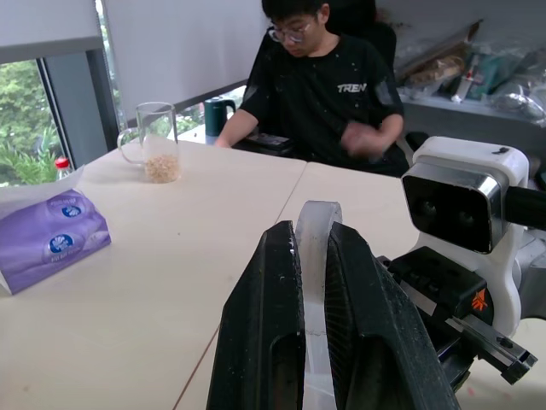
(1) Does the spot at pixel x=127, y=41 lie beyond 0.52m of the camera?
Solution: yes
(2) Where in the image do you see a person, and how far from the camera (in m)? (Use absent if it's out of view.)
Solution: x=328, y=94, 1.032m
